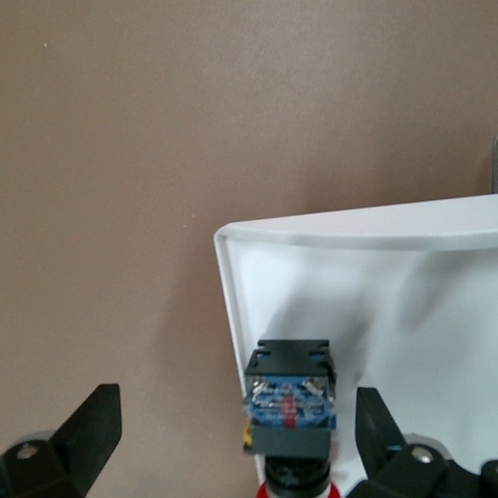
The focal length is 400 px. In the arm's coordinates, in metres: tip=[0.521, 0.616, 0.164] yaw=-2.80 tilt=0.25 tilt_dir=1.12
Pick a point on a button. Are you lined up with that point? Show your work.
Button: at (292, 404)
Where the gripper would land: (244, 390)
Offset right in the image ≈ 0.021 m
Offset up in the image ≈ -0.002 m
Image right, in the arm's axes = (cos(yaw), sin(yaw)) = (cos(-2.80), sin(-2.80)) = (-0.942, -0.335)
Image up, in the arm's axes = (-sin(yaw), cos(yaw)) = (0.335, -0.942)
Move = offset right × image right + offset up × image up = 0.021 × (-0.942, -0.335) + (-0.002) × (0.335, -0.942) = (-0.020, -0.005) m
Goal = tip + move = (0.521, 0.616) + (-0.020, -0.005) = (0.501, 0.611) m
Distance to move = √((-0.020)² + (-0.005)²) = 0.021 m
Lined up (within 0.02 m)? 0.021 ≥ 0.02, so no
